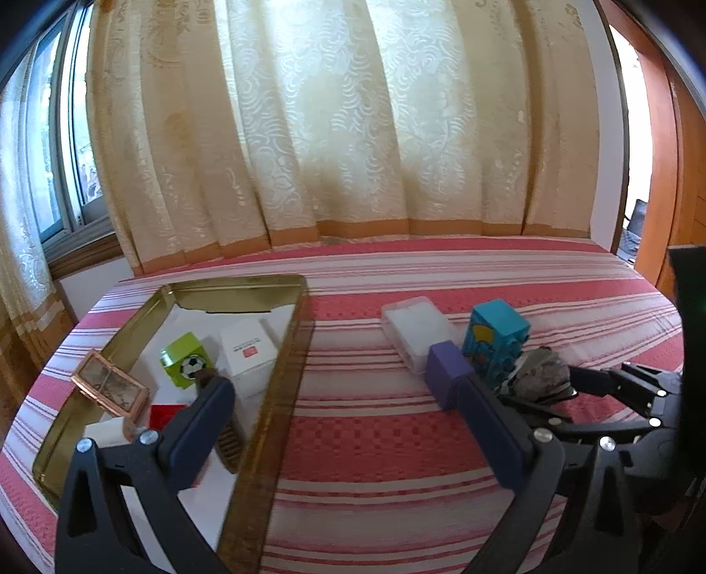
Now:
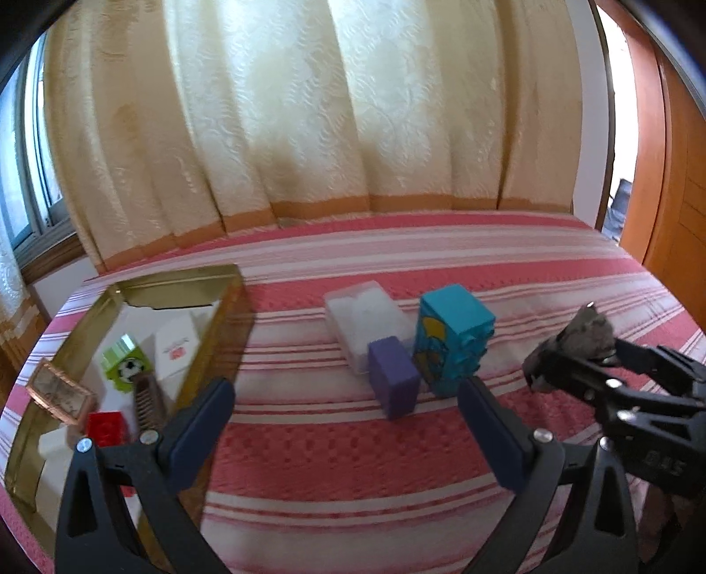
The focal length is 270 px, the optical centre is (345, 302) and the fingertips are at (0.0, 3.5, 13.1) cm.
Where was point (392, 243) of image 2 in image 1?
[432, 264]
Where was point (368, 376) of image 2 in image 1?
[424, 375]
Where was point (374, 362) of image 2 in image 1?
[435, 360]
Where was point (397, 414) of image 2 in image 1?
[451, 406]
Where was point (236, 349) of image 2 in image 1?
[301, 352]
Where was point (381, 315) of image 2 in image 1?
[432, 325]
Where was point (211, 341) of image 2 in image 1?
[289, 341]
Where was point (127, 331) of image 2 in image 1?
[190, 330]
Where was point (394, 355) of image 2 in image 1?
[452, 355]
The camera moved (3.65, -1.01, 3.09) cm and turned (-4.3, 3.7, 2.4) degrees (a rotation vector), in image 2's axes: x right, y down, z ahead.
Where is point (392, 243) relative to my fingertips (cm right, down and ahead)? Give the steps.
In image 1: (432, 264)
Lens distortion: too large to triangulate
Estimated depth ≈ 35.4 cm
Right of the camera ≈ 6.4 cm
Down from the camera ≈ -8.0 cm
From the fingertips = (right, down, depth) - fingertips = (6.4, -8.0, 35.4) - (0.0, 3.5, 13.1) = (6.4, -11.5, 22.3) cm
Would closing now pinch that exact spot? no
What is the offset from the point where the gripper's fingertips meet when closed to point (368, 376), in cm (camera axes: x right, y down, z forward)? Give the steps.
In image 1: (424, 375)
Lens distortion: too large to triangulate
Estimated depth ≈ 19.0 cm
Right of the camera ≈ 1.7 cm
Down from the camera ≈ 5.4 cm
From the fingertips = (right, down, depth) - fingertips = (1.7, 5.4, 19.0) - (0.0, 3.5, 13.1) = (1.7, 1.9, 5.9) cm
Would closing now pinch that exact spot? no
